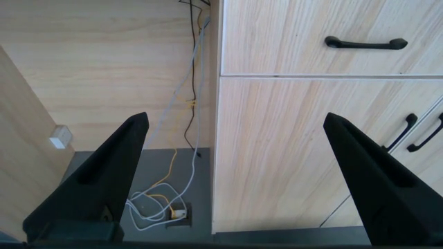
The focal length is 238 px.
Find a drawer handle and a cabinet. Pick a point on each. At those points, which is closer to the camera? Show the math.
Drawer handle: at (365, 44), depth: about 32.5 cm
Cabinet: at (277, 152), depth: about 52.4 cm
Depths: 32.5 < 52.4
Answer: drawer handle
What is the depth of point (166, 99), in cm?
104.8
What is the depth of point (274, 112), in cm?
43.4
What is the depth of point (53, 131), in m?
1.11
